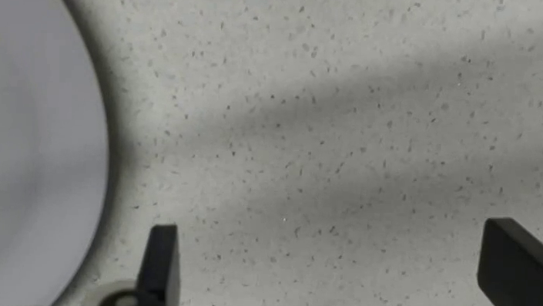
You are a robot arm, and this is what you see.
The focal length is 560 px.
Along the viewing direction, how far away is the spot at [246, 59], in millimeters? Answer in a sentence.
Looking through the camera, the spot at [246, 59] is about 280 millimeters away.
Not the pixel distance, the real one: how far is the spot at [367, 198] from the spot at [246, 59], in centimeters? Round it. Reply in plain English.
Straight-line distance, the spot at [367, 198] to the spot at [246, 59]: 11 centimeters.
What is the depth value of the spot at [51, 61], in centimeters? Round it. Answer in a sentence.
The estimated depth of the spot at [51, 61] from the camera is 25 centimeters.
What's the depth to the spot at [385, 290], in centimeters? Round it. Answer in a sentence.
The range from the camera to the spot at [385, 290] is 34 centimeters.
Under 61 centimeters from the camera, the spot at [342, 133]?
Yes
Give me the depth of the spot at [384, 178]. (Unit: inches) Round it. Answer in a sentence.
Seen from the camera, the spot at [384, 178] lies at a depth of 13 inches.
